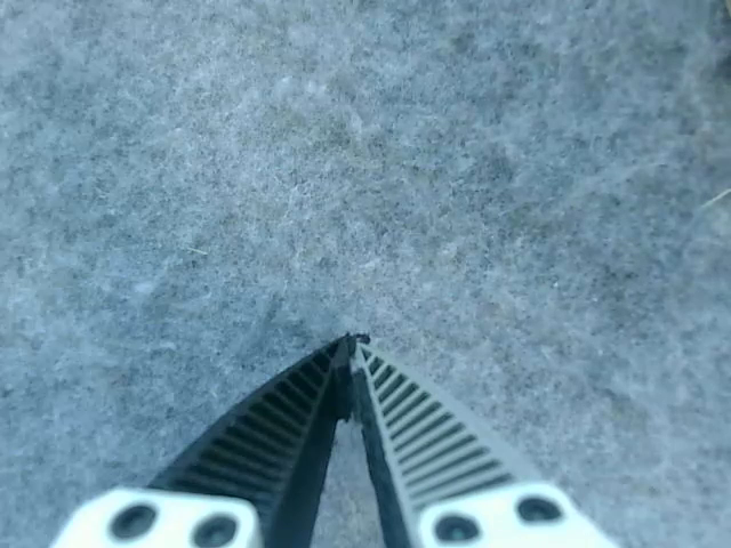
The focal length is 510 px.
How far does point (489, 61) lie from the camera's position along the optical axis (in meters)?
0.139

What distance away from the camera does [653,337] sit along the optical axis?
12.8 cm

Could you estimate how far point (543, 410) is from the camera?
0.129 meters

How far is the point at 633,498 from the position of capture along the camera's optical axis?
0.125 metres

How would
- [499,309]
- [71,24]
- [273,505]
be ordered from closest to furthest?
[273,505] → [499,309] → [71,24]

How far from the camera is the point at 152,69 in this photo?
0.490ft

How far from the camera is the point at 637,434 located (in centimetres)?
12.6

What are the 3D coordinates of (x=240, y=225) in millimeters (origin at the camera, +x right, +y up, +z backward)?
(-34, 14, -142)

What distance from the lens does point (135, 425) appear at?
0.456ft

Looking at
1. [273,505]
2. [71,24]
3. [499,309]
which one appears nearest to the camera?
[273,505]

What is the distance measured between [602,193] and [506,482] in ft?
0.279

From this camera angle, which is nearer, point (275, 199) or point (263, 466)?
point (263, 466)

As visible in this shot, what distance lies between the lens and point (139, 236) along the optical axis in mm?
144

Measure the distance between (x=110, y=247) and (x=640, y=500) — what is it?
15.2cm

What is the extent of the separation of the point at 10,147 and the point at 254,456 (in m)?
0.126

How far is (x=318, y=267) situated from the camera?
0.138 m

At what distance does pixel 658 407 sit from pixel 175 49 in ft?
0.527

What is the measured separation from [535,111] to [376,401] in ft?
0.287

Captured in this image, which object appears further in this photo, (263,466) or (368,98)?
(368,98)

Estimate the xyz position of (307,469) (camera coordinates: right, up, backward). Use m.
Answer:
(-0.011, -0.036, -0.097)

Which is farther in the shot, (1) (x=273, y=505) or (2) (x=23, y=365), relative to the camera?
(2) (x=23, y=365)

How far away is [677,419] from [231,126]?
138mm

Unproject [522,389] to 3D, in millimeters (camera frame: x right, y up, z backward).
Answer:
(40, -29, -130)
